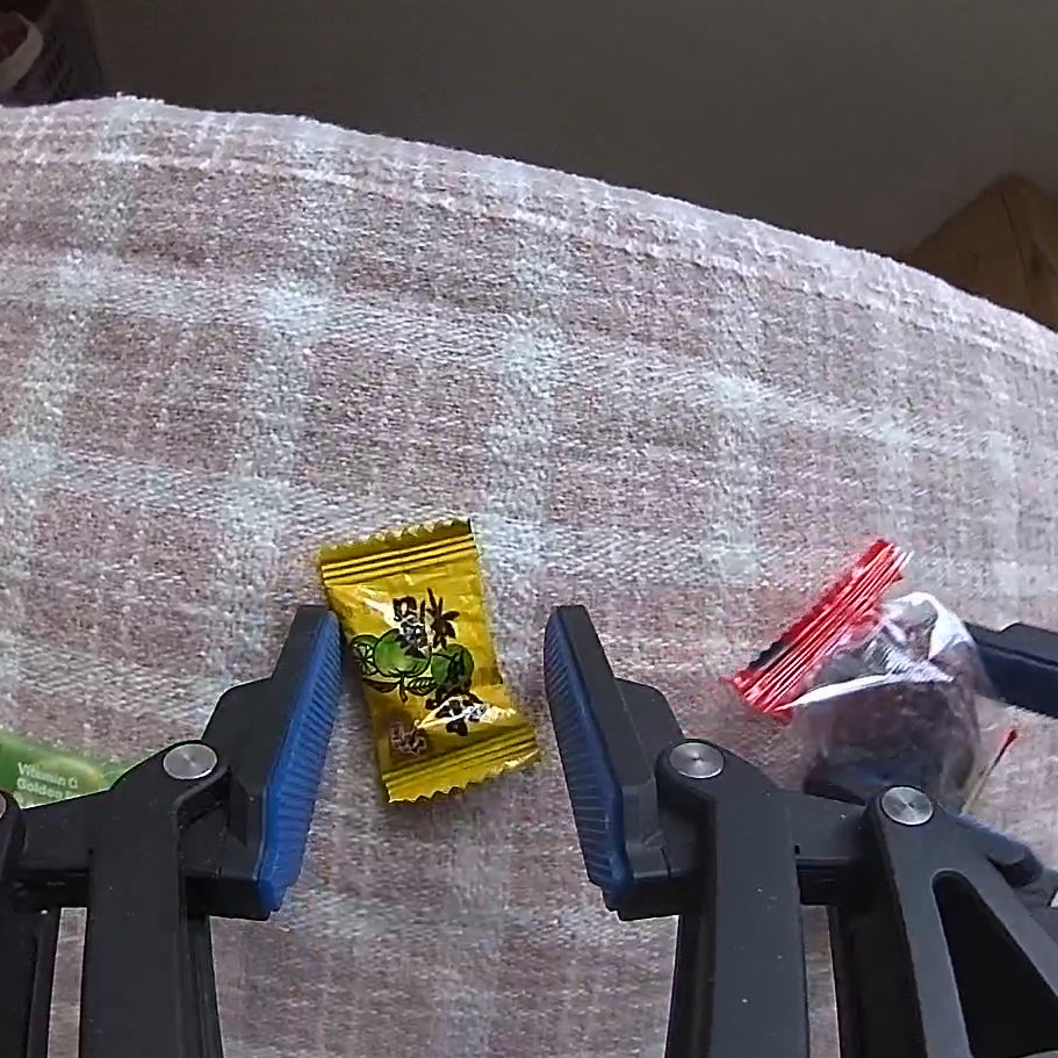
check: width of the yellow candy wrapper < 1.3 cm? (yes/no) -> no
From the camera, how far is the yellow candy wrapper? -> 12 cm
